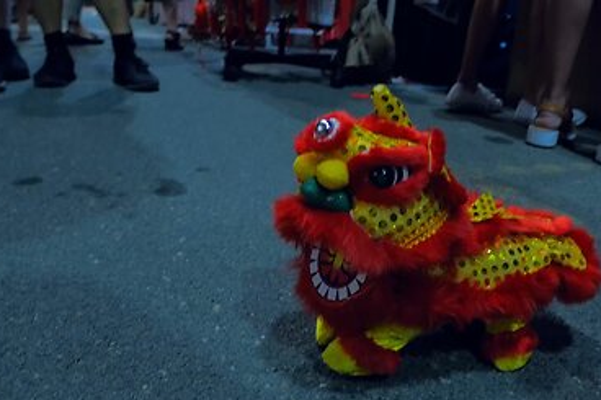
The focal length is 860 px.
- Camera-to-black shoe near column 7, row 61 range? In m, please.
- 2.92 m, roughly.
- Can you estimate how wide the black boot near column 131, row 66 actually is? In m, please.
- I'd put it at 0.11 m.
